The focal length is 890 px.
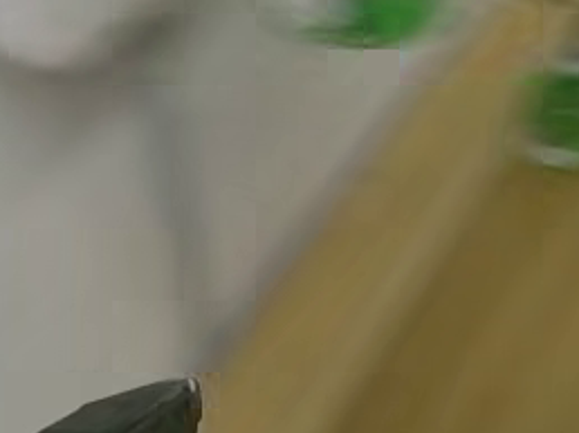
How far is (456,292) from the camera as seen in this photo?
360 millimetres

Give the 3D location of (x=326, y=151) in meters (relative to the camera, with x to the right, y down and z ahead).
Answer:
(0.017, -0.027, 0.378)

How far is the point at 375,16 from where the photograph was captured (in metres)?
0.193

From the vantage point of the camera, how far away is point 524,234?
1.243 feet

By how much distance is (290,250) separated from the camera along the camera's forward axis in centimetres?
38.2

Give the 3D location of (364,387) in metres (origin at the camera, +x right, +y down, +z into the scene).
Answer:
(0.029, 0.064, 0.333)

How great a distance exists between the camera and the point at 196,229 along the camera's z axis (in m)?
0.300

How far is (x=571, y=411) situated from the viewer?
0.313 metres

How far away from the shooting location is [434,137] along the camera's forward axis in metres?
0.427

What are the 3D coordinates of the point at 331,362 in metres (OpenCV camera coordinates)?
(0.017, 0.056, 0.343)

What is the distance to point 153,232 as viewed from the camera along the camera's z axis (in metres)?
0.275

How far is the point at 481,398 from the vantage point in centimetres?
32.2
